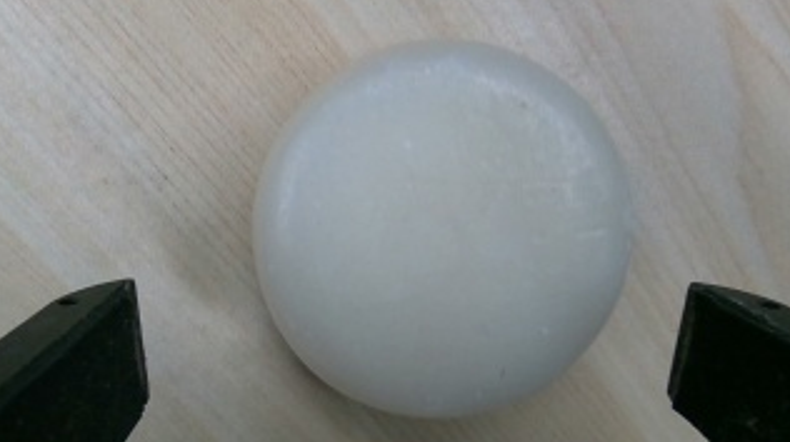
Find the true width of the round cream-white soap bar. Answer in cm. Digits only.
6.6

Camera distance of the round cream-white soap bar? Answer in cm. Digits only.
9.0

